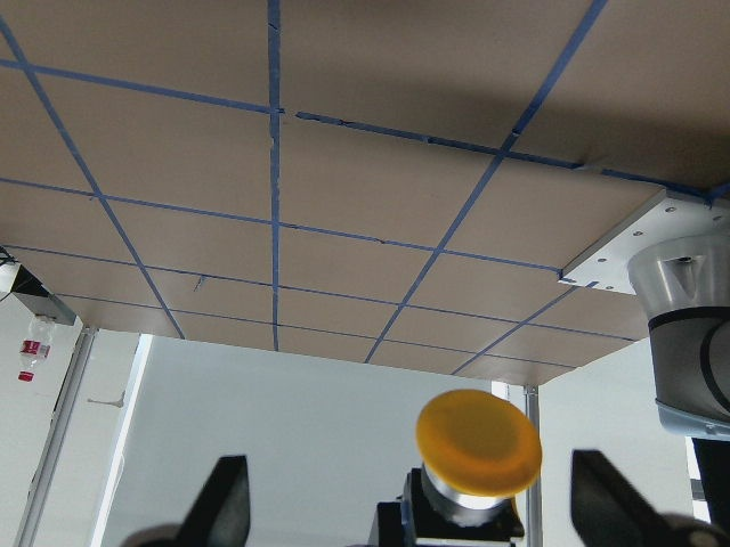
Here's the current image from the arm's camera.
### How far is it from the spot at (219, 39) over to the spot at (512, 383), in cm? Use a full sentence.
The distance of the spot at (219, 39) from the spot at (512, 383) is about 126.4cm.

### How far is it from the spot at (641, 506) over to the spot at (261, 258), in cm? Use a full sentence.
The distance of the spot at (641, 506) from the spot at (261, 258) is about 78.8cm.

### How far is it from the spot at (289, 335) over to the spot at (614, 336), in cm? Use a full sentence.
The distance of the spot at (289, 335) from the spot at (614, 336) is about 70.7cm.

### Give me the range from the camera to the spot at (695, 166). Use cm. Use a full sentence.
In camera coordinates, the spot at (695, 166) has a depth of 54.9cm.

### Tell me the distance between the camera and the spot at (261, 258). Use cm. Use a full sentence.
Measured from the camera, the spot at (261, 258) is 86.3cm away.

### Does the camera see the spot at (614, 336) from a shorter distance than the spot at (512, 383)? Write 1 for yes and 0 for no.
1

